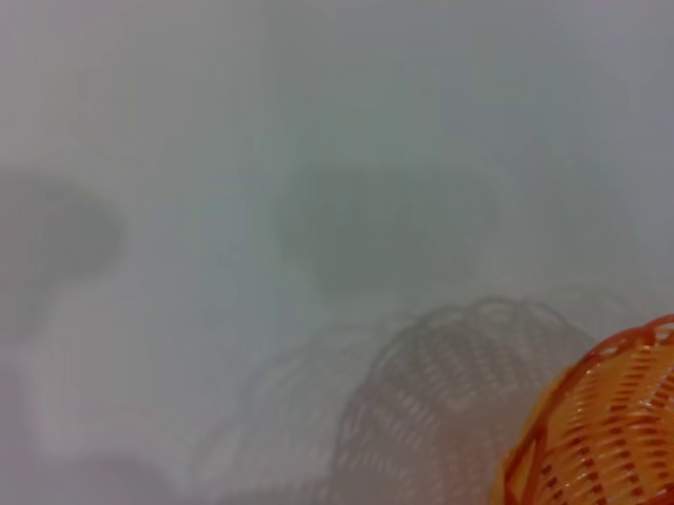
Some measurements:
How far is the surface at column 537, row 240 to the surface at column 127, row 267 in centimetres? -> 20.0 cm
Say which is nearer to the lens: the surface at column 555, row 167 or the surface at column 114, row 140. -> the surface at column 114, row 140
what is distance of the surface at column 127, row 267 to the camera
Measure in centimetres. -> 20.2 cm
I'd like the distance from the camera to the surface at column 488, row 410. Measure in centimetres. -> 26.8 cm
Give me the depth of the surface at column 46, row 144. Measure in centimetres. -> 19.9 cm
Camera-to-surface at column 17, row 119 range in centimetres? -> 19.6 cm
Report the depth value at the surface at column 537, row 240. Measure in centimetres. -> 31.5 cm
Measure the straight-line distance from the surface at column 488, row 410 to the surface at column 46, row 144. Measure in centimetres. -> 19.4 cm
